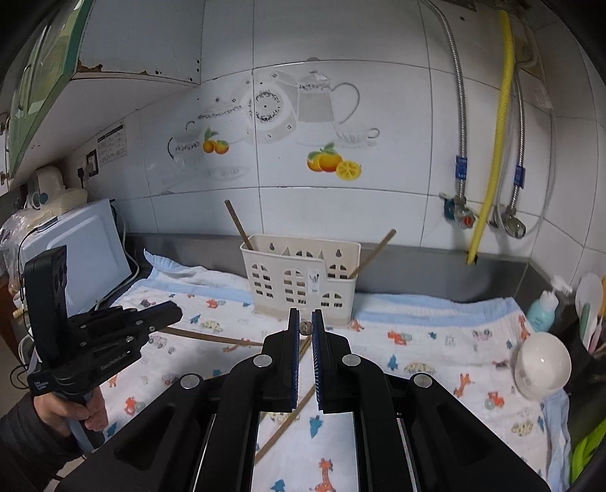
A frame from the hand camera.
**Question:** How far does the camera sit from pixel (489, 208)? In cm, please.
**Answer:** The depth of pixel (489, 208) is 33.7 cm.

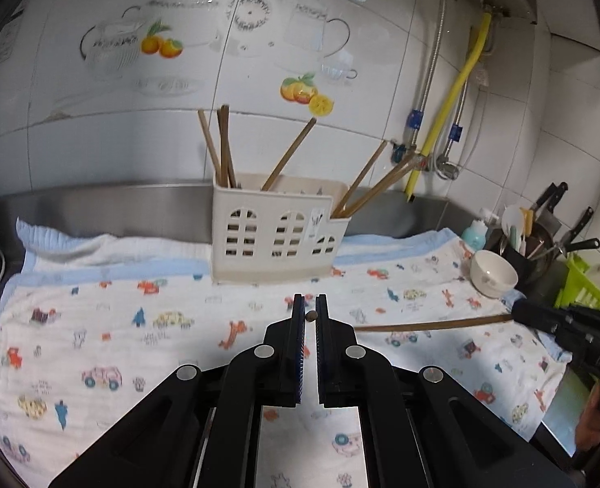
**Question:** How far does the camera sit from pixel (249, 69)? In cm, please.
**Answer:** The depth of pixel (249, 69) is 29.7 cm.

